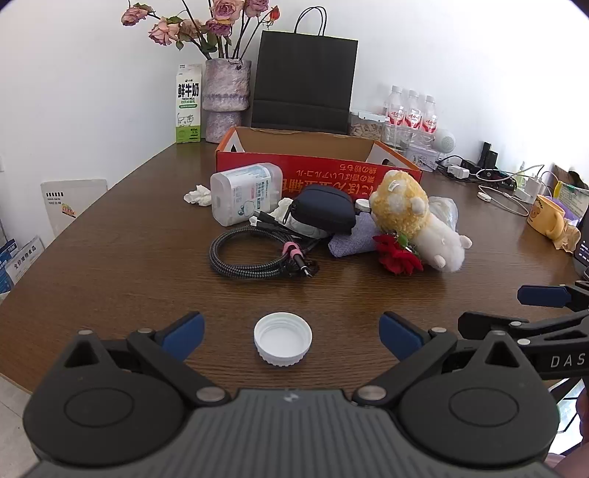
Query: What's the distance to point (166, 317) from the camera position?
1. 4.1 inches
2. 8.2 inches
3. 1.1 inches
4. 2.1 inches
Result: 2
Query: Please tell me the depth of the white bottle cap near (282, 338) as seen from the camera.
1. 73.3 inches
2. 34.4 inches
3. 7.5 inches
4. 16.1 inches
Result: 3
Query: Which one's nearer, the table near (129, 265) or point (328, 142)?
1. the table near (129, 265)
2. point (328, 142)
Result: 1
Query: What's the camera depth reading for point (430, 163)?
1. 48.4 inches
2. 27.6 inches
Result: 2
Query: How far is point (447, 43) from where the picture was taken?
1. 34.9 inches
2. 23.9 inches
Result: 2
